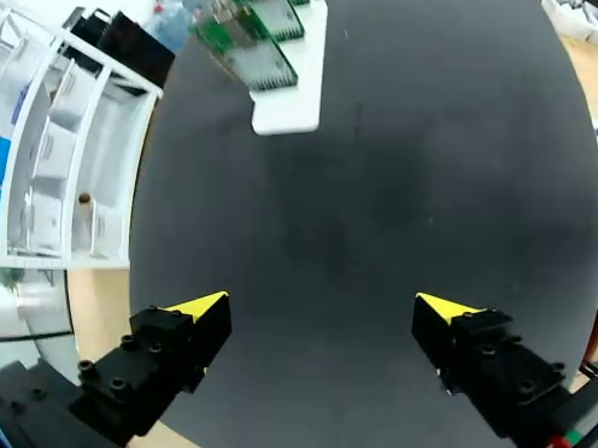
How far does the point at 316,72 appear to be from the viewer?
26.4 cm

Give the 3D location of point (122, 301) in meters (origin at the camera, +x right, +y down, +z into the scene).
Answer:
(-1.226, 0.557, 1.384)

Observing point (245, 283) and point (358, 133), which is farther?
point (245, 283)

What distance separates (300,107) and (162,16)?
1844mm

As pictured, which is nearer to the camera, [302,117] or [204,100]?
[302,117]

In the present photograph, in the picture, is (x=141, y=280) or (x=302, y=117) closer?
(x=302, y=117)

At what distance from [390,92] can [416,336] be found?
0.245m

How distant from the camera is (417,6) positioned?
8.94 inches

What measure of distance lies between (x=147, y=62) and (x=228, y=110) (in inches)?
63.93

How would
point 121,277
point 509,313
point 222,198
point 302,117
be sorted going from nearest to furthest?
point 509,313
point 302,117
point 222,198
point 121,277

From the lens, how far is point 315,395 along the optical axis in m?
0.236

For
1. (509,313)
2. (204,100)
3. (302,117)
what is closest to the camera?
(509,313)

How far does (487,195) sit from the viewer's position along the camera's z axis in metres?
0.195

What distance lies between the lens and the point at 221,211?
0.967 feet

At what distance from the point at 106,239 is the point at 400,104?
1.533 metres

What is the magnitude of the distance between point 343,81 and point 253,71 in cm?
10.8

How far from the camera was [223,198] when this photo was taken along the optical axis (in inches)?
11.63

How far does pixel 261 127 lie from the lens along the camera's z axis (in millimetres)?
283

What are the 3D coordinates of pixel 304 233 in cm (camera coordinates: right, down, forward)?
(0.5, 0.9, 25.7)

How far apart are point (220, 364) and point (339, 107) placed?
13.50 inches

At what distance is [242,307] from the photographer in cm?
27.4

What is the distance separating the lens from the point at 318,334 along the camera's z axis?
24.2 centimetres

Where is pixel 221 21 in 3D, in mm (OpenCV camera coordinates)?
(-66, -155, 144)
